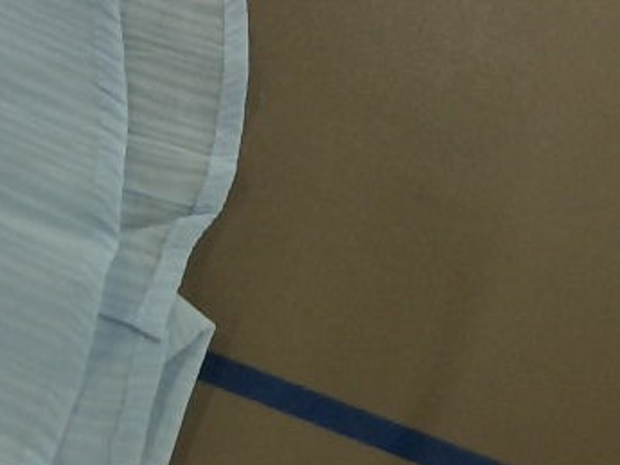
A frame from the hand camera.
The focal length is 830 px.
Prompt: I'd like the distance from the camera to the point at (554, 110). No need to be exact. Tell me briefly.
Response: Looks like 28 cm.

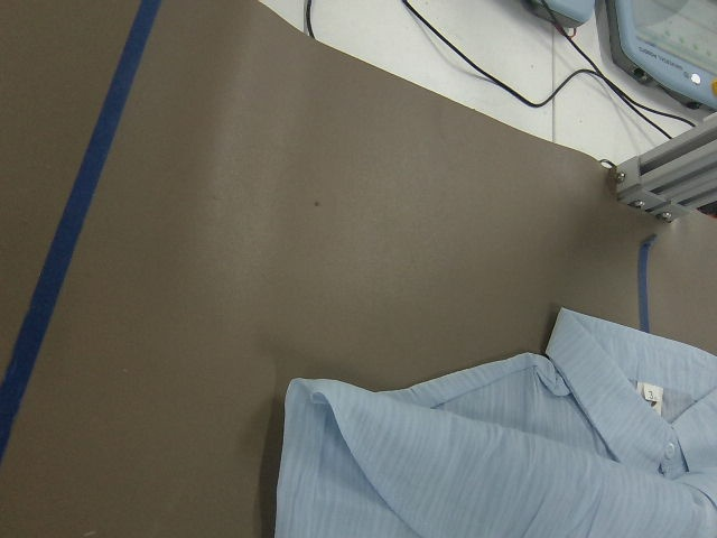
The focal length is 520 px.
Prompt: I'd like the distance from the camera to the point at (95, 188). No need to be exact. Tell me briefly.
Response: Looks like 26 cm.

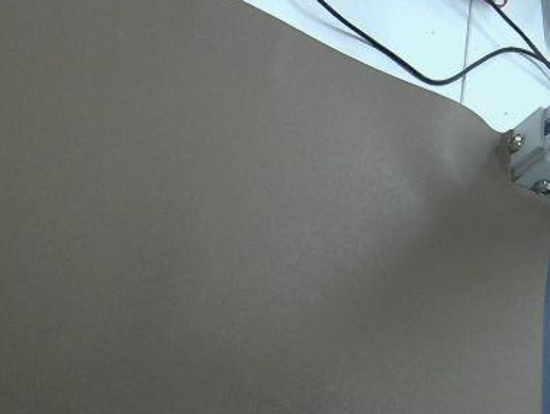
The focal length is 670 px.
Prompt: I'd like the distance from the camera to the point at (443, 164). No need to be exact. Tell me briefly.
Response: Looks like 32 cm.

